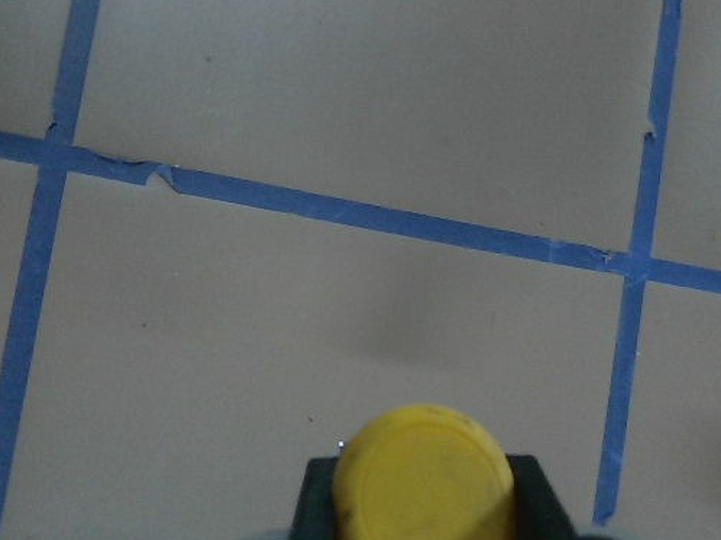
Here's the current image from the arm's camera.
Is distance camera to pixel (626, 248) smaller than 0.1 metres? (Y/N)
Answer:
N
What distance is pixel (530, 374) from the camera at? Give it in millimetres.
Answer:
approx. 279 millimetres
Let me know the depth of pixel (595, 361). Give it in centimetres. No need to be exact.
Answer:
approx. 28 centimetres
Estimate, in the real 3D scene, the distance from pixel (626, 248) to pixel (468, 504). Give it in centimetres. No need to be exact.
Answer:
approx. 19 centimetres
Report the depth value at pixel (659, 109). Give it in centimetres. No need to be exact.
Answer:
approx. 29 centimetres
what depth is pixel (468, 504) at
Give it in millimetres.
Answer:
approx. 135 millimetres
